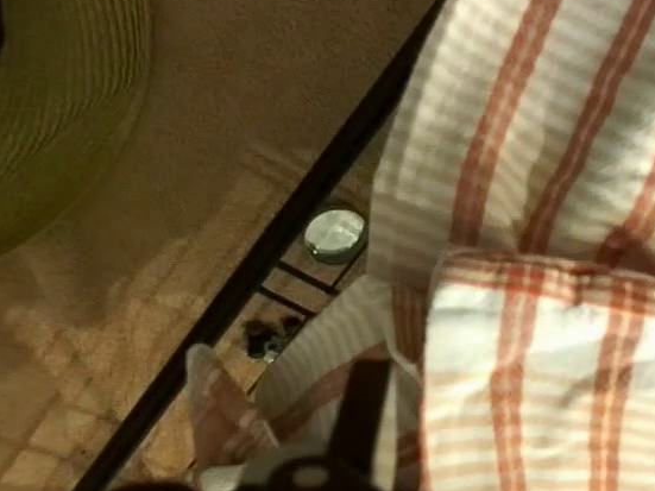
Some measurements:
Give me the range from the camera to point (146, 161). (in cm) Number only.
55.0
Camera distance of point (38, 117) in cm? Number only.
50.1
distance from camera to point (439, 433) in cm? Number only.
21.7
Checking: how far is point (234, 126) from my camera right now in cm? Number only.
54.8
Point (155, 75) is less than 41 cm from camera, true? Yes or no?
No
